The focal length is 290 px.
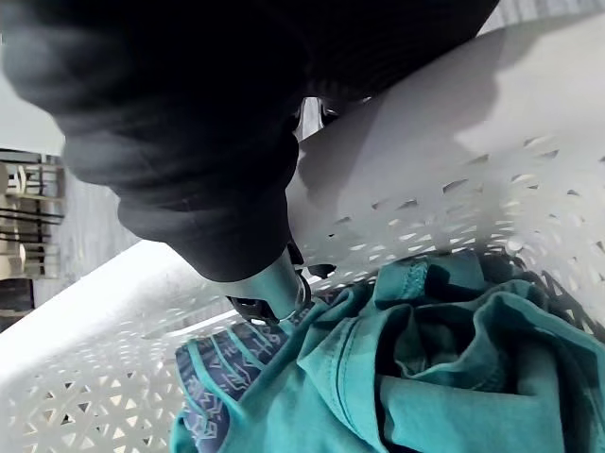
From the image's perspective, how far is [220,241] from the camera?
0.064 meters

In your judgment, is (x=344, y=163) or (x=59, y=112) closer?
(x=59, y=112)

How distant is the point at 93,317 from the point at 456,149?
0.129m

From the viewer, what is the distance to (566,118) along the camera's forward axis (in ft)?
0.205

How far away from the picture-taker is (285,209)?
70mm

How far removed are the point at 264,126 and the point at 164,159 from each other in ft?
0.060

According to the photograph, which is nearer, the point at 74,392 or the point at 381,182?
the point at 381,182

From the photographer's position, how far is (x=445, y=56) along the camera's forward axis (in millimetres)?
62

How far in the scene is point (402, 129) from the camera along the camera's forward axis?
6.4 cm

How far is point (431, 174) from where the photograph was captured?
0.072 meters

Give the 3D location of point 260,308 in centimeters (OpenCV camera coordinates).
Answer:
(-1.1, 2.3, 9.0)

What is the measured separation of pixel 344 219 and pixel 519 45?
0.051 meters

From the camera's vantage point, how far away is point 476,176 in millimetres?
76

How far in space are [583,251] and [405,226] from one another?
0.204ft

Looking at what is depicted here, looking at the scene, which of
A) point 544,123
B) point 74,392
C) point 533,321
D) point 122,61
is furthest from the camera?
point 74,392

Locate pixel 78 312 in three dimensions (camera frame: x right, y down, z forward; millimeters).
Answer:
(-82, 29, 107)

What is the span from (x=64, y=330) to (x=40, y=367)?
5.5 centimetres

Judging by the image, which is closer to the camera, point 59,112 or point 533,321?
point 59,112

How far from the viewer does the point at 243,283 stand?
0.077m

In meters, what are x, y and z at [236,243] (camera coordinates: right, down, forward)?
(-0.014, 0.002, 0.066)

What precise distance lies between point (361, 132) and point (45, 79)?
0.188 ft

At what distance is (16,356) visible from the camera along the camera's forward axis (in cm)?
12.6

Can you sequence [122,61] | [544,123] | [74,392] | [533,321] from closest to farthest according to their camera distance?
[122,61], [544,123], [533,321], [74,392]
